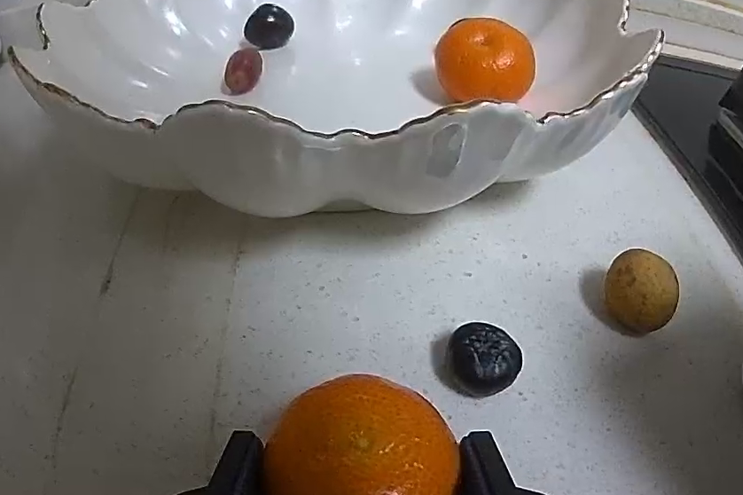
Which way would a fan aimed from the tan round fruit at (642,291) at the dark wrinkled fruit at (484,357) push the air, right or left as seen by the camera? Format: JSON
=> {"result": "left"}
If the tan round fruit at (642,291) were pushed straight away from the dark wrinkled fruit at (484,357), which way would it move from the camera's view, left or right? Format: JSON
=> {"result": "right"}
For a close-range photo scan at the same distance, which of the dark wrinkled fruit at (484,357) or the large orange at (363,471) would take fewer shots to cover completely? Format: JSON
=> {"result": "the dark wrinkled fruit"}
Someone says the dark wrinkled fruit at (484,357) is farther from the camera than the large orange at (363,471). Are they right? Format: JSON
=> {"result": "yes"}
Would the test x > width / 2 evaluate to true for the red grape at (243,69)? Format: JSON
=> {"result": "no"}
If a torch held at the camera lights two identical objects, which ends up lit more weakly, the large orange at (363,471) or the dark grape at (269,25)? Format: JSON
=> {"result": "the dark grape"}
